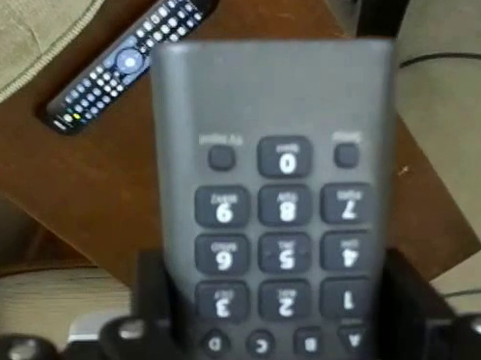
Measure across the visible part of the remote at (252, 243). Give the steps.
Physical span ≈ 4.7 cm
Opposite edges: (162, 245), (385, 242)
Span in pixels = √((385 − 162)² + (245 − 242)²) = 223 px
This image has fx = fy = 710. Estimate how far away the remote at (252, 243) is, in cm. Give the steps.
Distance from the camera = focal length × physical span / span in pixels = 710 × 4.7 / 223 = 15.0 cm
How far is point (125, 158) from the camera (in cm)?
77.3
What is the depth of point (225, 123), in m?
0.142
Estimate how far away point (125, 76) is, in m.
0.684
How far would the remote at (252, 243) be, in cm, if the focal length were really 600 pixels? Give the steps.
Distance from the camera = focal length × physical span / span in pixels = 600 × 4.7 / 223 = 12.6 cm
